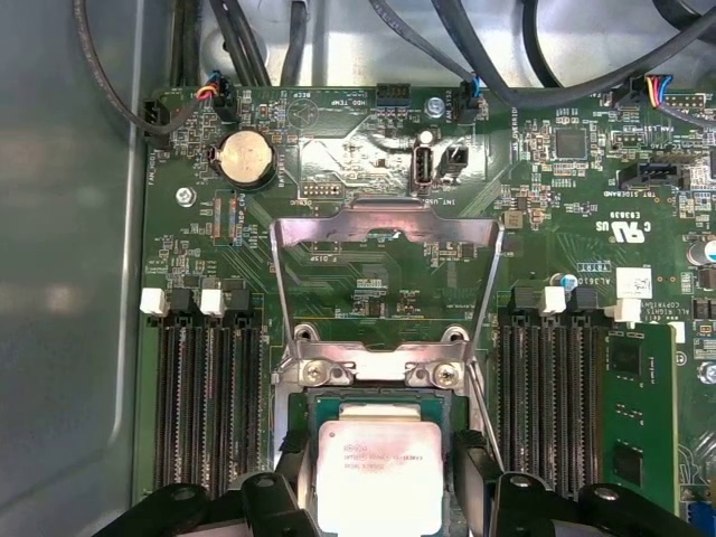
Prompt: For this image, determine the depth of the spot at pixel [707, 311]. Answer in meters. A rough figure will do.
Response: 0.16 meters

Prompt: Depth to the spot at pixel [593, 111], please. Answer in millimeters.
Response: 168 millimeters

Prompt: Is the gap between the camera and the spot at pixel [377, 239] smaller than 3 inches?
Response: no

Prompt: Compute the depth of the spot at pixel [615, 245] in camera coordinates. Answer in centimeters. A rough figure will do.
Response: 16 centimeters

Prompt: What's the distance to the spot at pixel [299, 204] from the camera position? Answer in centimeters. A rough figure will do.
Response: 17 centimeters

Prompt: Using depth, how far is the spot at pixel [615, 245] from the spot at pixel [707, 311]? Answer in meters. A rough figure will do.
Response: 0.04 meters

